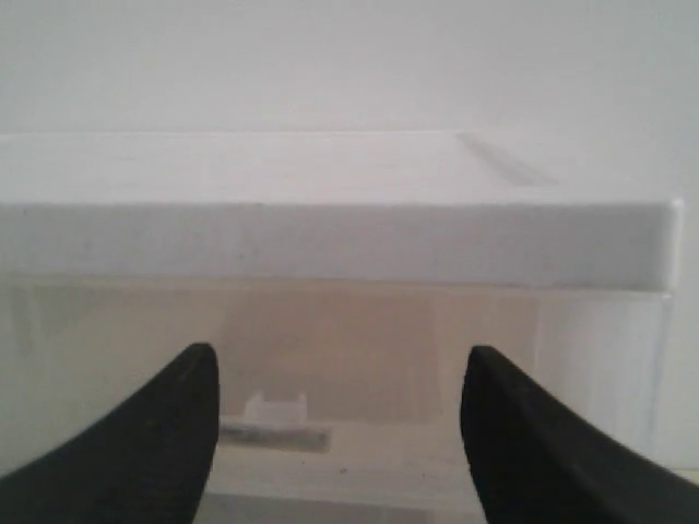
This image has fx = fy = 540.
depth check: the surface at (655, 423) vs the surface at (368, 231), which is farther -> the surface at (655, 423)
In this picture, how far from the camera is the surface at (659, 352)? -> 366 mm
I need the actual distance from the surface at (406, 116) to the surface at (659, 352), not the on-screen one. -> 232 mm
